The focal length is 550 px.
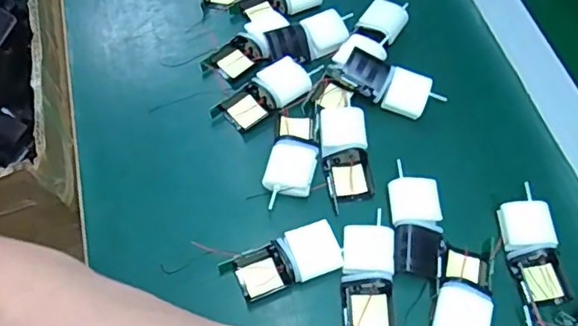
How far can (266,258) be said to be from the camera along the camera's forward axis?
0.414 meters

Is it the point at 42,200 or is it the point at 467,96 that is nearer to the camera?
the point at 42,200

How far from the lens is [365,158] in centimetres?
45.8

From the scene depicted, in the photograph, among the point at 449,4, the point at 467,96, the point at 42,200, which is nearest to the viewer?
the point at 42,200

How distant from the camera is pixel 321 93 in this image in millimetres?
482

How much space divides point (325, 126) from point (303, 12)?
0.446 ft

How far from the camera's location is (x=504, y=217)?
42.6 cm

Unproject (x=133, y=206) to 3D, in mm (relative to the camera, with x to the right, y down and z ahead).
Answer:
(-120, 34, 426)

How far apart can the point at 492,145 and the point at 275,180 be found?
188mm

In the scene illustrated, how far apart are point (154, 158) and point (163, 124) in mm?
32

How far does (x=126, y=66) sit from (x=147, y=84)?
0.092 ft

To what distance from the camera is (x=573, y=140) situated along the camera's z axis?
482 millimetres

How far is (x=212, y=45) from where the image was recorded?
511 millimetres

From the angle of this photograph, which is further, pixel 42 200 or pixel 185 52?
pixel 185 52

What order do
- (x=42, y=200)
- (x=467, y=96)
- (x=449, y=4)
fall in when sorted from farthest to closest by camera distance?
(x=449, y=4) → (x=467, y=96) → (x=42, y=200)

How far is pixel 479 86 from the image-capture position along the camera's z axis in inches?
19.51

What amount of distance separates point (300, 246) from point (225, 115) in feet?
0.449

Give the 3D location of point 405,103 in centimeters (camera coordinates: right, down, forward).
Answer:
(9.9, -5.1, 47.3)

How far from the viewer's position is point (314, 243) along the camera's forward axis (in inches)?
16.22

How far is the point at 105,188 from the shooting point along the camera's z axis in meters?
0.436

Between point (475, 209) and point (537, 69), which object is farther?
point (537, 69)

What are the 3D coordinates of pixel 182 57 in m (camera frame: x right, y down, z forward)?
(-0.096, -0.095, 0.501)

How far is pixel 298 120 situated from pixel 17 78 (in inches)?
16.92
